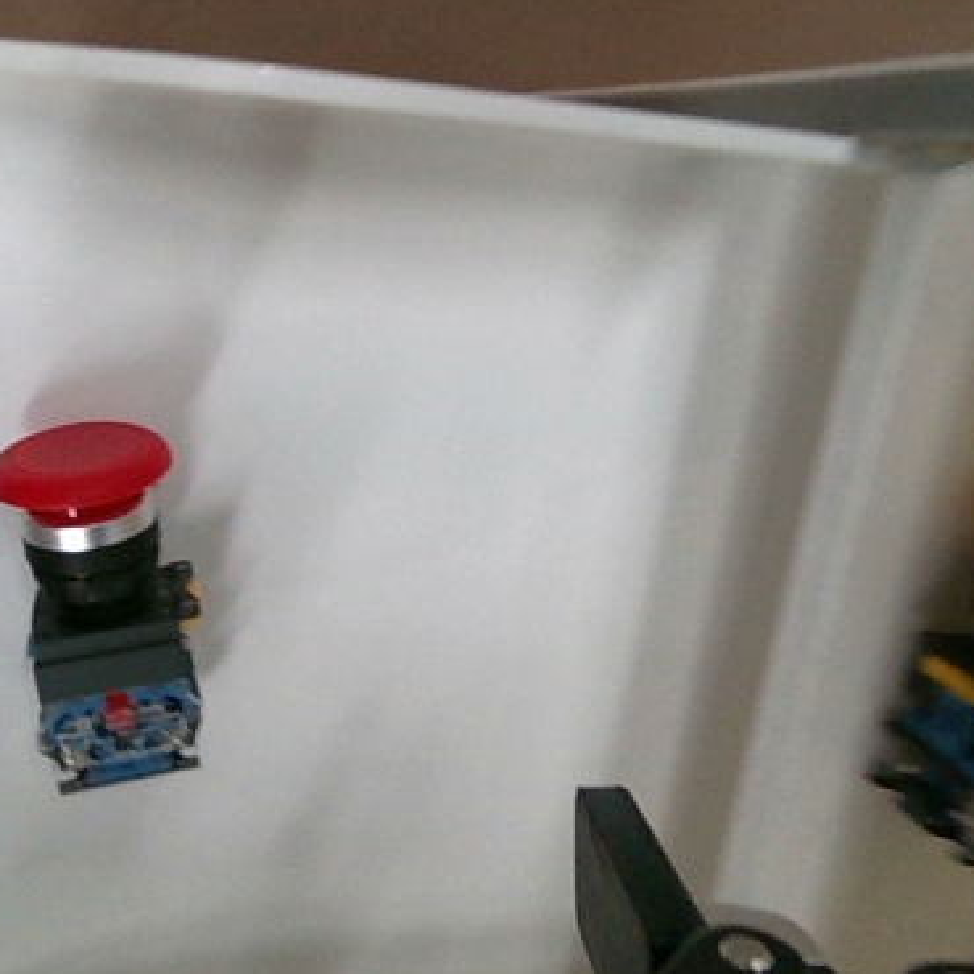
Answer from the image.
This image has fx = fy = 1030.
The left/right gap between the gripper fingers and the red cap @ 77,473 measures 4 cm to the left.
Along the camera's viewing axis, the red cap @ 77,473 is 20 cm out.
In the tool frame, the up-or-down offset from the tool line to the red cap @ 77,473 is 5 cm up.
